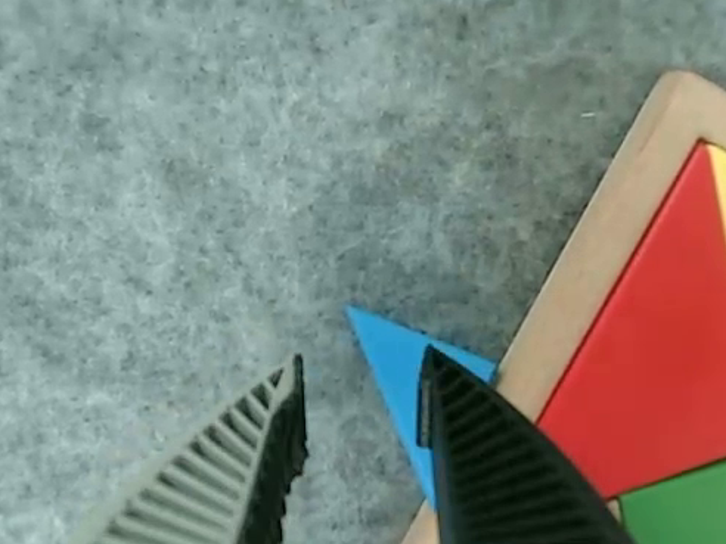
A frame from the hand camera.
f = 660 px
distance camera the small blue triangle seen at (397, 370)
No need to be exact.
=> 138 mm
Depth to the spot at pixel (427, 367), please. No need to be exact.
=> 120 mm
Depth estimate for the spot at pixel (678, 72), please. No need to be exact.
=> 135 mm
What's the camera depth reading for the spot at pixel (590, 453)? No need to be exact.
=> 140 mm
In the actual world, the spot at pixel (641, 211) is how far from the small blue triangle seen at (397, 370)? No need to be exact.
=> 59 mm
